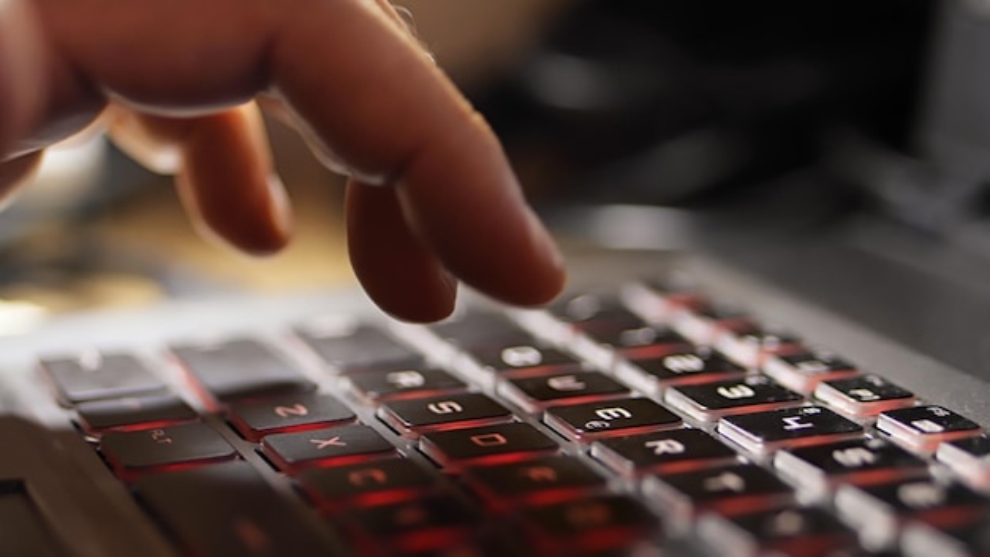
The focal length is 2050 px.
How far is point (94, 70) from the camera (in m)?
0.225
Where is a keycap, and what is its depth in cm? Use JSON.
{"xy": [848, 464], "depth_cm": 22.6}
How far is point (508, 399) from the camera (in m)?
0.257
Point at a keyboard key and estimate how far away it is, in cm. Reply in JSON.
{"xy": [717, 492], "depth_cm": 21.9}
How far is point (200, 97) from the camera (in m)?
0.231
